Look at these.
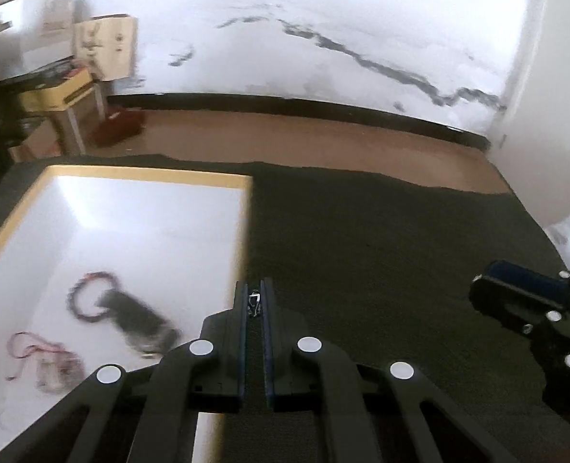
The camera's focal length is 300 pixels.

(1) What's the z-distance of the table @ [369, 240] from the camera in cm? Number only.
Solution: 39.7
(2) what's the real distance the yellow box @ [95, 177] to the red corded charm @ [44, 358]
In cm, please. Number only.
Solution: 21.2
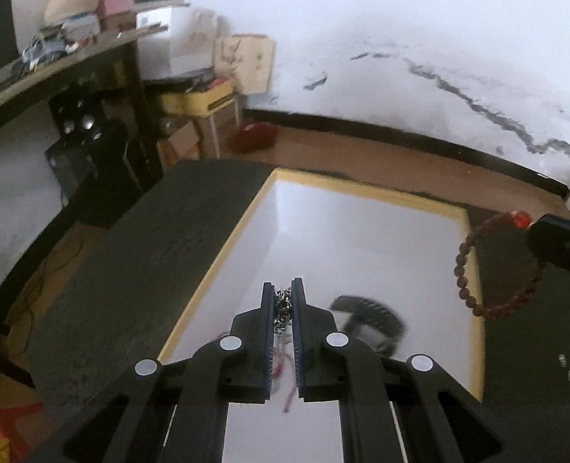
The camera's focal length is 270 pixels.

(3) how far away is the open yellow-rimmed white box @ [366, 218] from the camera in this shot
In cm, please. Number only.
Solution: 33.6
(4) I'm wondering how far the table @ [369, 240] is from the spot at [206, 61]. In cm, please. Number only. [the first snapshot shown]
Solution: 137.2
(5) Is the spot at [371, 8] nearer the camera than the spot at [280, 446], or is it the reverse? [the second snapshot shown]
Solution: spot at [280, 446]
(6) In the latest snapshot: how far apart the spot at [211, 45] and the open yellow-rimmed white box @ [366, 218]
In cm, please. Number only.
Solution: 140.3
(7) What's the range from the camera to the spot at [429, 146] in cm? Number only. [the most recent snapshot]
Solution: 143.2
